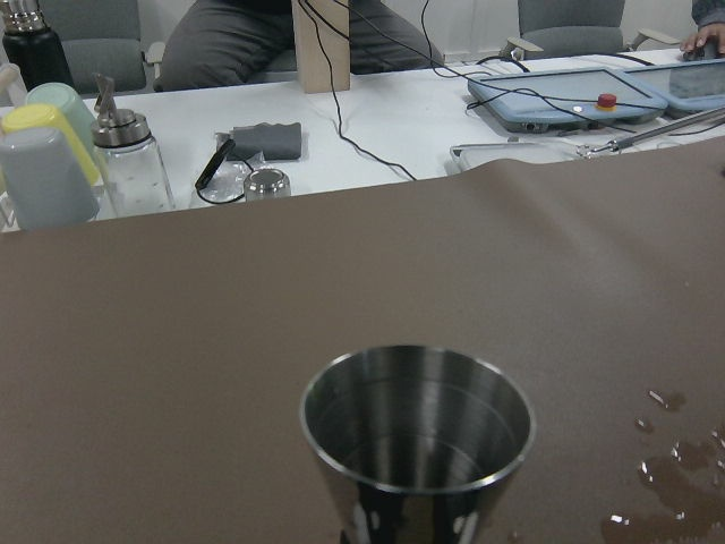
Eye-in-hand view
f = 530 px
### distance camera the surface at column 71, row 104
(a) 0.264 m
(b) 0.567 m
b

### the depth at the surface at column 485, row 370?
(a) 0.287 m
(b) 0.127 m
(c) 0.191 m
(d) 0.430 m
c

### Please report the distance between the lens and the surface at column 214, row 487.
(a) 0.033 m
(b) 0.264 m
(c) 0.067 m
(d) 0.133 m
b

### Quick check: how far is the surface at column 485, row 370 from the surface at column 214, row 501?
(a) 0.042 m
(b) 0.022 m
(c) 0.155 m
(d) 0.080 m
c

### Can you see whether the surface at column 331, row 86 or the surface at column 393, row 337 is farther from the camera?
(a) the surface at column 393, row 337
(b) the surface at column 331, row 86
b

